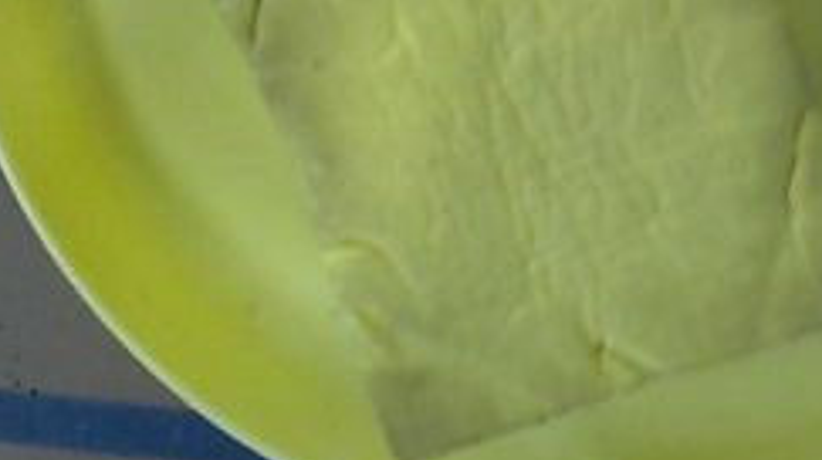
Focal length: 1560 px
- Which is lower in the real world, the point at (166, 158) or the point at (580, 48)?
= point at (166, 158)
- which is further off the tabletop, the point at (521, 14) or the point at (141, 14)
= point at (521, 14)
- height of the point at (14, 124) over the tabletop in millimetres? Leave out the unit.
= 18
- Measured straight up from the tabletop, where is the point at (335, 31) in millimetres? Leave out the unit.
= 61
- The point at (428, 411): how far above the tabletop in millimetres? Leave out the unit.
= 62
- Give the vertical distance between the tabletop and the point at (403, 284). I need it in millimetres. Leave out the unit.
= 62
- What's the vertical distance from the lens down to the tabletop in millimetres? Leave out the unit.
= 229
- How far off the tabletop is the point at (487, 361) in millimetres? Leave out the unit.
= 62
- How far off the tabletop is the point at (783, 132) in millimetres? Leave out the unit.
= 62
